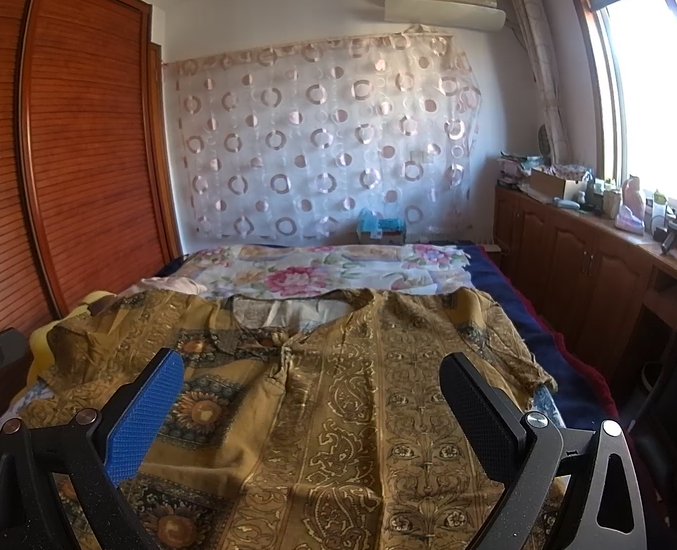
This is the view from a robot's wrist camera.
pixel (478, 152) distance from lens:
6 feet
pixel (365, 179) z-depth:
7 feet
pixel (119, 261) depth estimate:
3 feet
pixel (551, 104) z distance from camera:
5 feet
